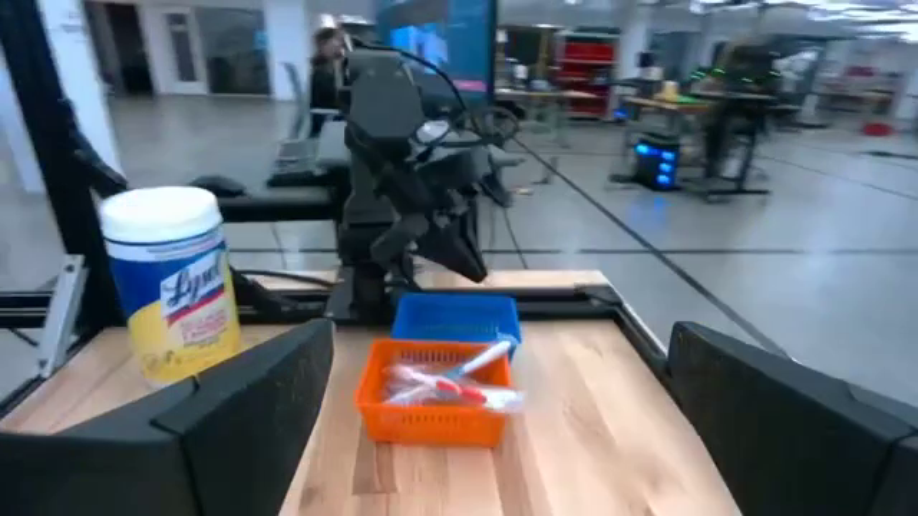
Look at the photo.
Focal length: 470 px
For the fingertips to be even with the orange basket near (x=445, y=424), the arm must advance 26.7 centimeters.
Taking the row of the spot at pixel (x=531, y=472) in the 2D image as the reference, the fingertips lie above it.
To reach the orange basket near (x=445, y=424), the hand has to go left.
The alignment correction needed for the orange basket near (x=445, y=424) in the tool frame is 2.4 centimeters left and 25.0 centimeters down.
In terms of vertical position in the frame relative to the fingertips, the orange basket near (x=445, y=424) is further down.
